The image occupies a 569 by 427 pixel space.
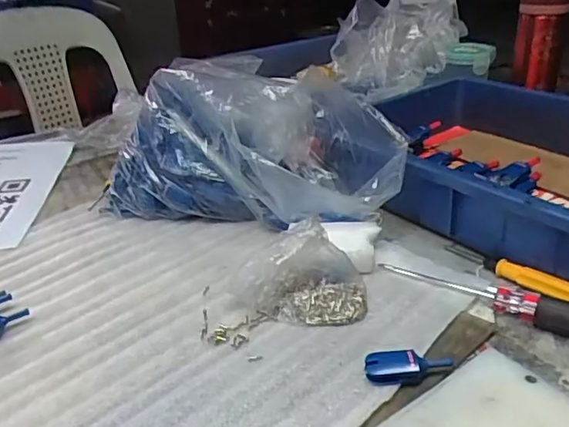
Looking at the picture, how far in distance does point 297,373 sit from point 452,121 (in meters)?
0.522

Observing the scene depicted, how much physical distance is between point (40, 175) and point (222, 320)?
1.357ft

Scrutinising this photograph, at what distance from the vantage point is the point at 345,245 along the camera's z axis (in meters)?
0.465

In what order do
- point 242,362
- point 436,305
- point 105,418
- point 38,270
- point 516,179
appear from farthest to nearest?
point 516,179, point 38,270, point 436,305, point 242,362, point 105,418

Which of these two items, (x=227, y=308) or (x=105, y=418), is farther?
(x=227, y=308)

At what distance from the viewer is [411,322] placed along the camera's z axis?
0.407m

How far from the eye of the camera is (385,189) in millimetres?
500

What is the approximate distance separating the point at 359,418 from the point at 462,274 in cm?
18.9

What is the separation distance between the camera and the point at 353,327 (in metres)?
0.409

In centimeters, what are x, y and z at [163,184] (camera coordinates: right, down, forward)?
(-12.8, -3.0, 56.0)

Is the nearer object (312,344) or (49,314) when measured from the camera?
(312,344)

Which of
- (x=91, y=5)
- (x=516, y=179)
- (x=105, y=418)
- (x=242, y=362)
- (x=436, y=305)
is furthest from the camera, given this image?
(x=91, y=5)

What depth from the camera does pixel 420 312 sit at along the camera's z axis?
16.37 inches

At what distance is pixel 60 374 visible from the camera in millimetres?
378

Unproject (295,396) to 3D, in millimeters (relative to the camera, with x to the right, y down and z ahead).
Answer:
(7, 120, 351)

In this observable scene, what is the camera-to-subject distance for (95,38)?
1257 millimetres

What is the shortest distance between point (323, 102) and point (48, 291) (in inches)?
12.91

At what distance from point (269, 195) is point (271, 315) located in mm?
133

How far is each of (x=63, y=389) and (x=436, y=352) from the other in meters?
0.261

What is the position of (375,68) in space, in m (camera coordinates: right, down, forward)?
(0.130, -0.208, 0.766)

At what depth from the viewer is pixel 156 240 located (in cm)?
54.4

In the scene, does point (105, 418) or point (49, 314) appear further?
point (49, 314)

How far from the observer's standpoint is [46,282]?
481 millimetres
